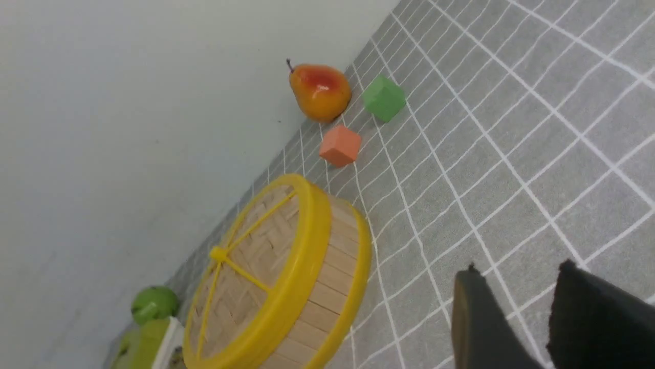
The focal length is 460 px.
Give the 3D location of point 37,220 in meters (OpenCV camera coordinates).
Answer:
(-0.557, 0.050, 0.867)

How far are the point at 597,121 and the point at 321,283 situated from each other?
9.65 inches

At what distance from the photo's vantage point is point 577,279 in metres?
0.102

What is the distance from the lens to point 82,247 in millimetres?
922

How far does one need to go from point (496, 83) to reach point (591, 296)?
14.22 inches

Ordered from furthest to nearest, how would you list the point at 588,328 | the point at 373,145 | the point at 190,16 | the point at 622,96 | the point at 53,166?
the point at 53,166
the point at 190,16
the point at 373,145
the point at 622,96
the point at 588,328

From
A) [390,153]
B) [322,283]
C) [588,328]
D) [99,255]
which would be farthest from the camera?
[99,255]

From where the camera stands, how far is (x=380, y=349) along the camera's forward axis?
375 millimetres

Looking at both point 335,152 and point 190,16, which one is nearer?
point 335,152

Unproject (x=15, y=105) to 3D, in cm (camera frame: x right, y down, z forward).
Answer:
(-51.3, -13.9, 74.1)

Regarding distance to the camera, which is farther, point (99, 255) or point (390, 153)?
point (99, 255)

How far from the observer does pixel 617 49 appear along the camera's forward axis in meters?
0.326

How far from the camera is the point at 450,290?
34.7cm

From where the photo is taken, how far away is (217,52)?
741 millimetres

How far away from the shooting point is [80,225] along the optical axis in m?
0.892

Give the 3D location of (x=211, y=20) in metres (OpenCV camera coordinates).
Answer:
(-0.192, -0.263, 0.712)

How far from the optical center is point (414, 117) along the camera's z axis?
1.689 feet

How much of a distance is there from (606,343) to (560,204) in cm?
24.2

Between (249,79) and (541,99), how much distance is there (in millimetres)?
522

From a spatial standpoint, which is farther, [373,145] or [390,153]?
[373,145]

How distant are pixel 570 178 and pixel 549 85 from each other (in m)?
0.094

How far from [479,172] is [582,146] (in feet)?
0.282

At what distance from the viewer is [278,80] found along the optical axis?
78.1 cm
